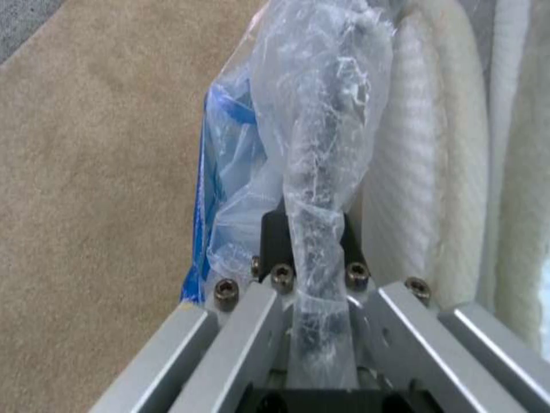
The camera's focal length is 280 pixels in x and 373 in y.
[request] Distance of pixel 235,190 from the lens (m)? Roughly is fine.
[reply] Roughly 0.17m.
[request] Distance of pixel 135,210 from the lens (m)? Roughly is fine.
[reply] Roughly 0.39m.
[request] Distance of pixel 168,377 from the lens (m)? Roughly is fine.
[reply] Roughly 0.07m.
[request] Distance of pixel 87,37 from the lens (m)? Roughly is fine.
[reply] Roughly 0.49m.
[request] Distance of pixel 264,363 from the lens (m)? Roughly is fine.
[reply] Roughly 0.08m.
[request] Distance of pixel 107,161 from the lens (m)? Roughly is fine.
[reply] Roughly 0.41m.
